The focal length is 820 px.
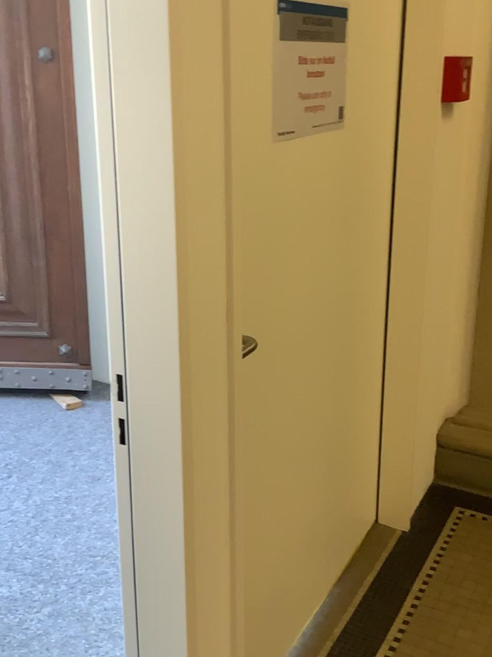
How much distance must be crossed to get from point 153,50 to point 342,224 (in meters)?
1.10

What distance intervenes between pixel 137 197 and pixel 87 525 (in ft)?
6.07

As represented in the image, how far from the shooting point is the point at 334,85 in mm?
1965

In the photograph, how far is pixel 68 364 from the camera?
372 cm

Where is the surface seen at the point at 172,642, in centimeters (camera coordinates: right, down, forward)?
(-13, 55, 150)

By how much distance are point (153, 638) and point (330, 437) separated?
38.9 inches

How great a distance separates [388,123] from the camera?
2321 millimetres

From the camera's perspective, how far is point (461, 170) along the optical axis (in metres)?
2.82

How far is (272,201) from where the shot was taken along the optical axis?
1.76 meters

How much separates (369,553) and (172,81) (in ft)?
6.37

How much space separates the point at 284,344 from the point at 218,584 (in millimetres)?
591

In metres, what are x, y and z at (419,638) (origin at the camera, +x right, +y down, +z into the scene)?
(0.48, 0.86, 2.33)

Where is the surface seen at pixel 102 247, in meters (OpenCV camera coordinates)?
(-0.23, -0.13, 1.31)

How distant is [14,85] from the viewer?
10.9 feet

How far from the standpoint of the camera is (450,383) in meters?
3.12

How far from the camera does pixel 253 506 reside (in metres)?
1.93

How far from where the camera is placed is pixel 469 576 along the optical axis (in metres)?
2.59
